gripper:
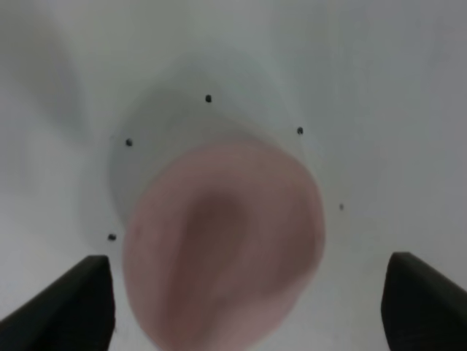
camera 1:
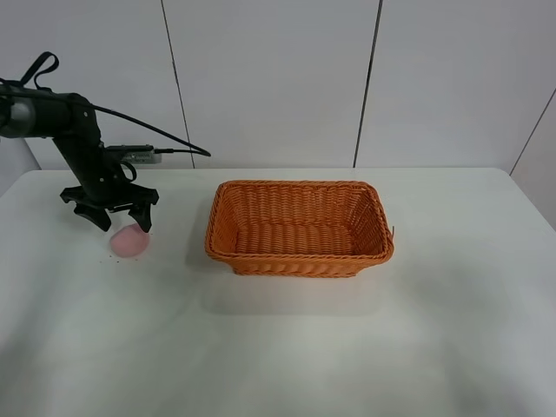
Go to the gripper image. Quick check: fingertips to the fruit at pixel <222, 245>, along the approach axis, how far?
about 4cm

